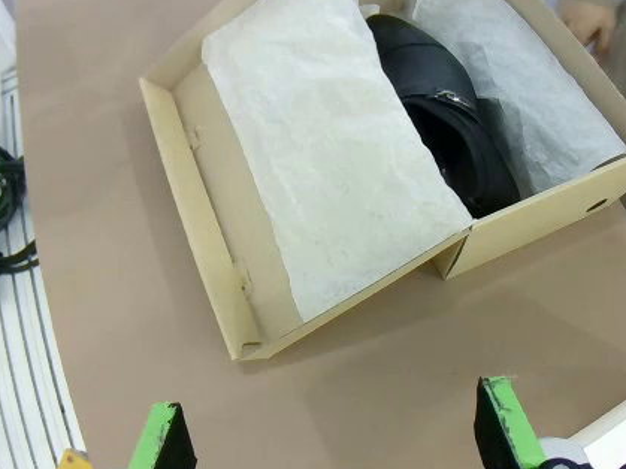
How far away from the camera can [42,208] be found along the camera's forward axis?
548mm

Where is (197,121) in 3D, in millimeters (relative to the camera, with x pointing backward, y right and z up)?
(-572, -125, 123)

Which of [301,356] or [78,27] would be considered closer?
[301,356]

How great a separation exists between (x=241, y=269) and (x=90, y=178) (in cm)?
20.8

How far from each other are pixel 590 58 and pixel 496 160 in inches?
5.81

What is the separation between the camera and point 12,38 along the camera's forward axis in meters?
1.754

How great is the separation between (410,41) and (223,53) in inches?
7.62

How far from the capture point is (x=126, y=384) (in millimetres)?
466

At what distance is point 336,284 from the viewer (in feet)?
1.427

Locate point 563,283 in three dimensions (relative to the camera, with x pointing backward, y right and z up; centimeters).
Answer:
(-48.5, 24.3, -4.6)

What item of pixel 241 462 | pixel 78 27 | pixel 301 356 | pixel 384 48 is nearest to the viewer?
pixel 241 462

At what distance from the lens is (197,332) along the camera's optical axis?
0.484 metres

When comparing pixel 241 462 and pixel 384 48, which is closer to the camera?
pixel 241 462

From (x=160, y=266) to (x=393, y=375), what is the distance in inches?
9.60

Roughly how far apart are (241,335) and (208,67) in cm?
28.3

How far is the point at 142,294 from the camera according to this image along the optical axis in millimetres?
501

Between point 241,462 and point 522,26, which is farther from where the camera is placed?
point 522,26

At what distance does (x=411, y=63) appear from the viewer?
49.9 centimetres

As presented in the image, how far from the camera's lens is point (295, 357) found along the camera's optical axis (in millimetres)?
470

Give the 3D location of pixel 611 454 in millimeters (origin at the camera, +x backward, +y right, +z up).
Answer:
(-294, 194, -143)

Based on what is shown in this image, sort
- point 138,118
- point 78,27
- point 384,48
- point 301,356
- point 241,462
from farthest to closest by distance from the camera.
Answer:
1. point 78,27
2. point 138,118
3. point 384,48
4. point 301,356
5. point 241,462

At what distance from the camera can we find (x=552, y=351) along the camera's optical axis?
0.457 meters

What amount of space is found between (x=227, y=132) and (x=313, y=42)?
12.5cm
